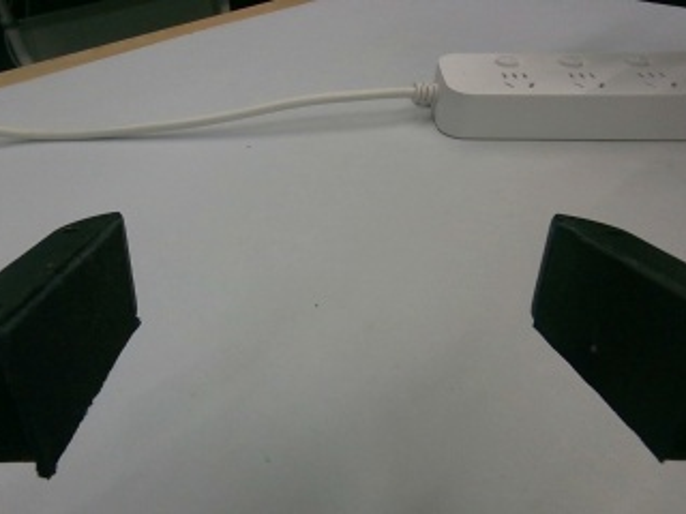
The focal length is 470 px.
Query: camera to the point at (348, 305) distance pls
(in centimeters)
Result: Maybe 20.9cm.
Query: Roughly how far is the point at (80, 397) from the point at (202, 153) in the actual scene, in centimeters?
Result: They're about 25.4cm apart.
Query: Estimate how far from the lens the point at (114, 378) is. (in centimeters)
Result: It's about 17.7cm away.
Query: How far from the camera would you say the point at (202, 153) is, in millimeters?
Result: About 305mm.
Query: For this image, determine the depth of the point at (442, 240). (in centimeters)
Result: The depth is 24.2cm.
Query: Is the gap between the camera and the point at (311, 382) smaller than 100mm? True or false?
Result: false
